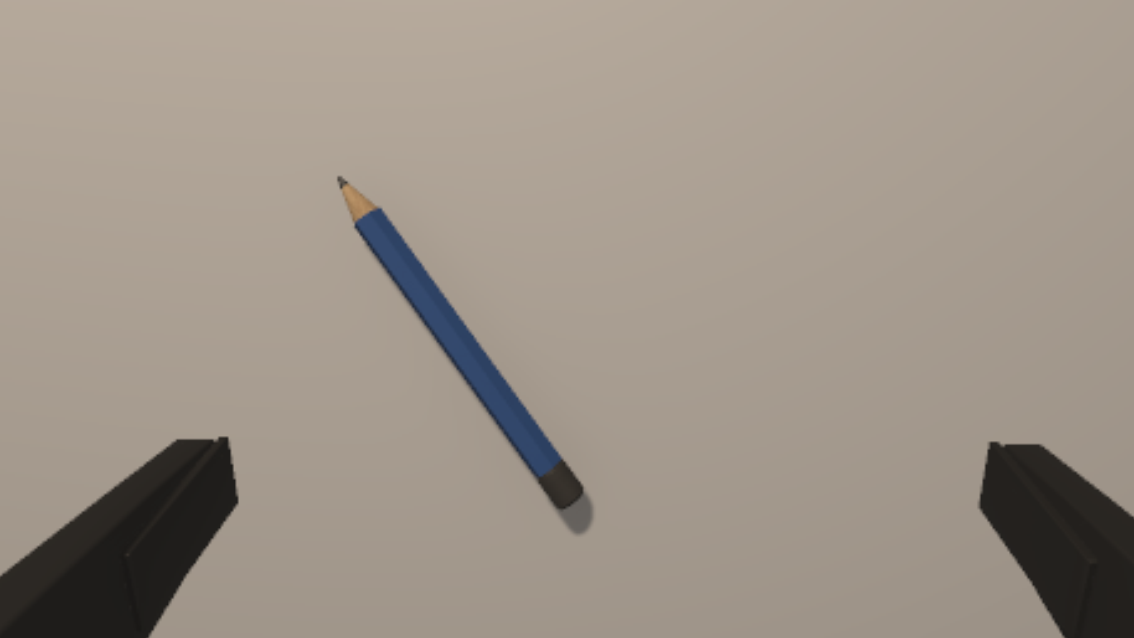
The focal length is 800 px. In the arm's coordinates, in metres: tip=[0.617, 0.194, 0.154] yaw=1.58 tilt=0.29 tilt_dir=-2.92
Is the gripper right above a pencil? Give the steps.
Pencil: pixel (462, 348)
Where the gripper would land: (638, 326)
Error right in the picture ≈ -0.052 m
Error up in the picture ≈ -0.006 m
Picture right, in the arm's axes = (cos(yaw), sin(yaw)) = (cos(1.58), sin(1.58)) = (-0.009, 1.000)
Picture up, in the arm's axes = (-sin(yaw), cos(yaw)) = (-1.000, -0.009)
Move = error right × picture right + error up × picture up = -0.052 × (-0.009, 1.000) + (-0.006) × (-1.000, -0.009) = (0.006, -0.052) m
Goal = tip + move = (0.617, 0.194) + (0.006, -0.052) = (0.623, 0.142) m
Length of the move = √(0.006² + (-0.052)²) = 0.052 m
Lined up (within 0.02 m)? 0.052 ≥ 0.02, so no
